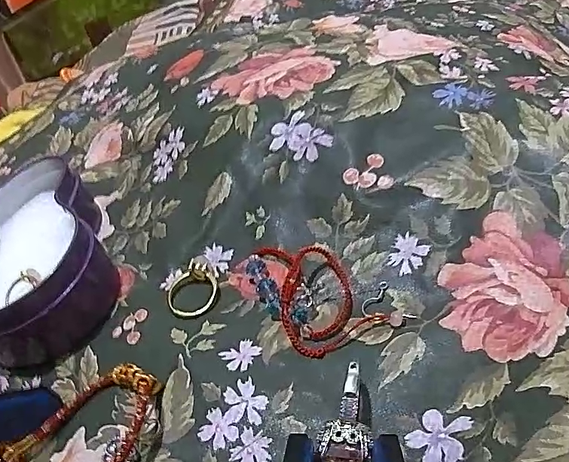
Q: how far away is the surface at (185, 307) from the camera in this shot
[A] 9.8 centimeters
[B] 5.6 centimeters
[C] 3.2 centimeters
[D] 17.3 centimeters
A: [D] 17.3 centimeters
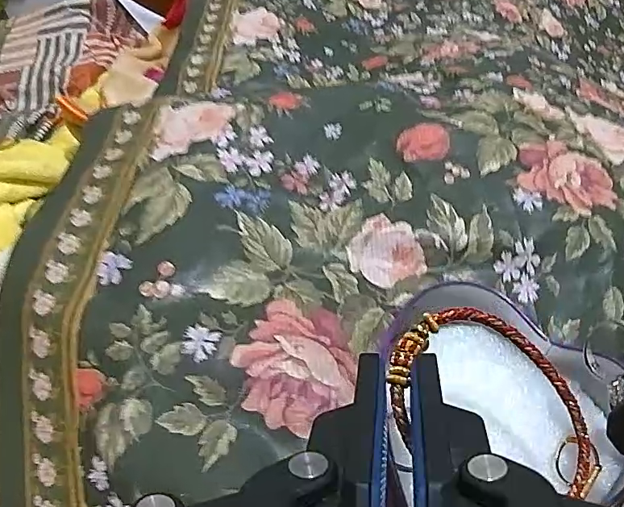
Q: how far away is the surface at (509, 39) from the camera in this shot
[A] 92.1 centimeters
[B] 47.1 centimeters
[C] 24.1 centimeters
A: [B] 47.1 centimeters
